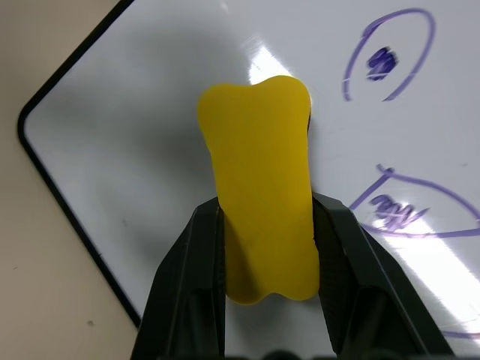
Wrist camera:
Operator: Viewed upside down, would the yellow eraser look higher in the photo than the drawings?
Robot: yes
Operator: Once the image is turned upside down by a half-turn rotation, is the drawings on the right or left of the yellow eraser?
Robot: left
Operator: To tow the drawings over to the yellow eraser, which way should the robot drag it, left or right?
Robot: left
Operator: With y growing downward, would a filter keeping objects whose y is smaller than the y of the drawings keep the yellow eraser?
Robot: no
